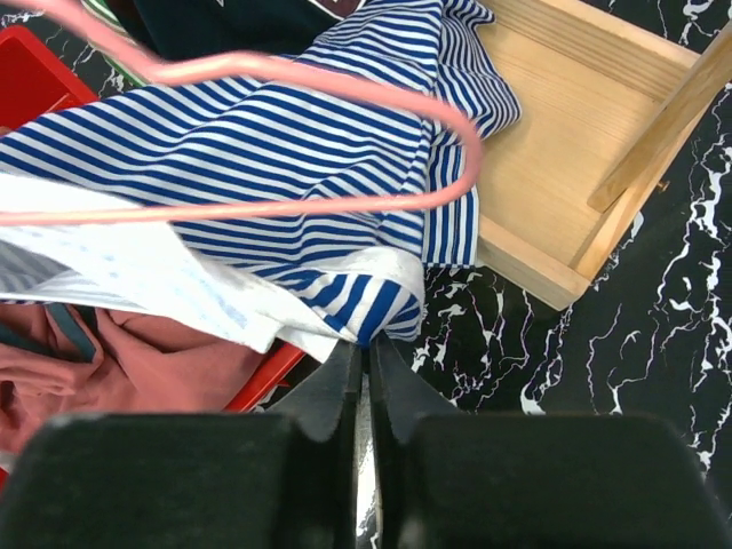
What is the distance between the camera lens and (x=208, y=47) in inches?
12.50

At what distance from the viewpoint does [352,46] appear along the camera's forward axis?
12.98 inches

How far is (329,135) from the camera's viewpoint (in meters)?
0.28

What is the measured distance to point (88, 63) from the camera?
0.51m

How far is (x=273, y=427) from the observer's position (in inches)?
1.48

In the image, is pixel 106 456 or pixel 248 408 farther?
pixel 248 408

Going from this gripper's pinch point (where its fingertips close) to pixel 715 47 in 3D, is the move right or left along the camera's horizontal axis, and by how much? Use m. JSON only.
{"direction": "right", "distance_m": 0.181}

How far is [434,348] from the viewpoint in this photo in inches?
14.98

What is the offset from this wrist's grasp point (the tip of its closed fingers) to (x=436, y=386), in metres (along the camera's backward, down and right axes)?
(-0.223, 0.069, 0.056)

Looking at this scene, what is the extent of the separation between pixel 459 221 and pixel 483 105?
103 mm

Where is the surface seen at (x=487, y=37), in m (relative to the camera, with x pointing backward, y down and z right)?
(-0.449, -0.245, 0.119)

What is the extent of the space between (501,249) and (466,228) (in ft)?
0.10

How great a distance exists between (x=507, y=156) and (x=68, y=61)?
0.51 metres

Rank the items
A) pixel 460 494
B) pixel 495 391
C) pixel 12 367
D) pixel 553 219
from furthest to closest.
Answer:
pixel 553 219, pixel 495 391, pixel 12 367, pixel 460 494

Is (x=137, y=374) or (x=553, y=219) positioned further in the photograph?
(x=553, y=219)

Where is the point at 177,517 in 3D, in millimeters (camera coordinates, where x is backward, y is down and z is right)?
(-29, 16, -13)

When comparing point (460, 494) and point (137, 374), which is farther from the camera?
point (137, 374)

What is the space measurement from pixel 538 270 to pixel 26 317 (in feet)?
1.22

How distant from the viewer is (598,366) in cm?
36.2

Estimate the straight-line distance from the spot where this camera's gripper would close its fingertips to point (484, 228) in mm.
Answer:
226

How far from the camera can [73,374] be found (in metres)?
0.28

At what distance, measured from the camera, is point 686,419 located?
13.54 inches

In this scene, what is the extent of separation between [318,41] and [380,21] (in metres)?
0.05

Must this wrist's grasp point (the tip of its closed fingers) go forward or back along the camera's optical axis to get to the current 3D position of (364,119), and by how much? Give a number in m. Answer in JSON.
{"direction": "forward", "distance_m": 0.140}

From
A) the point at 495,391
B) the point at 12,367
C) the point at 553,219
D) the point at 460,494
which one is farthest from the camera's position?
the point at 553,219

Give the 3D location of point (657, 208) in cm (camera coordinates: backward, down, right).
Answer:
(-39.1, -6.2, 25.2)

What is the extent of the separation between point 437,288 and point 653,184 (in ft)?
0.61
